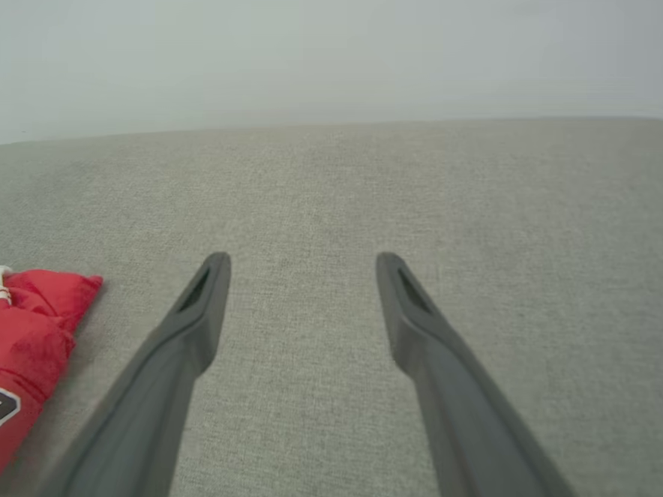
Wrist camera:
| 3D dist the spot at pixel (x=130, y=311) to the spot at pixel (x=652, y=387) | 31 cm. |
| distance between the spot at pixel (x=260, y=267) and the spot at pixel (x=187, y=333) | 19 cm. |
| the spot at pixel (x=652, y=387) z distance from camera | 19 cm. |
